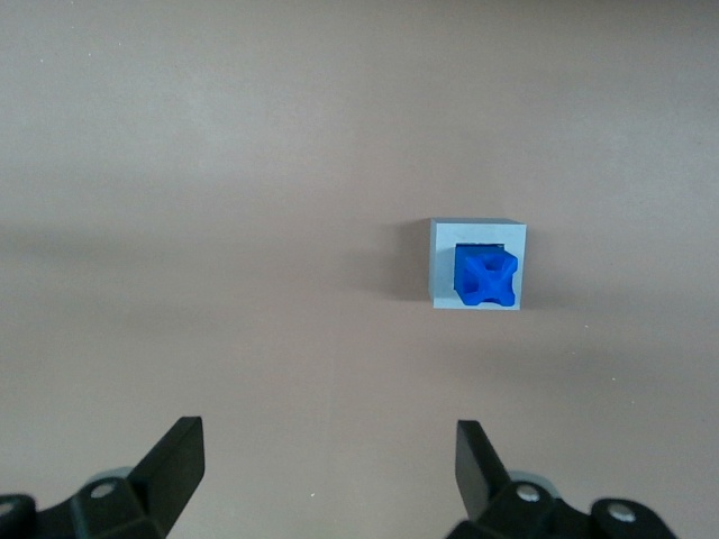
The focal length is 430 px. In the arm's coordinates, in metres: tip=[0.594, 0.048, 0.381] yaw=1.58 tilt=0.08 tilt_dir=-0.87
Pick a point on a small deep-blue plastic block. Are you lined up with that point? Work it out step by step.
Small deep-blue plastic block: at (485, 268)
Going straight down, the gripper lands at: (377, 257)
Gap right in the image ~ 0.108 m
Gap up in the image ~ 0.005 m (measured in the arm's xy plane; from this camera angle, the point appears below the landing spot)
Image right, in the arm's axes = (cos(yaw), sin(yaw)) = (cos(1.58), sin(1.58)) = (-0.009, 1.000)
Image up, in the arm's axes = (-sin(yaw), cos(yaw)) = (-1.000, -0.009)
Move = gap right * image right + gap up * image up = 0.108 * (-0.009, 1.000) + 0.005 * (-1.000, -0.009) = (-0.006, 0.108) m
New position = tip + move = (0.594, 0.048) + (-0.006, 0.108) = (0.588, 0.156) m
Distance to move = sqrt((-0.006)**2 + 0.108**2) = 0.108 m
Lined up (within 0.02 m)? 0.108 >= 0.02, so no
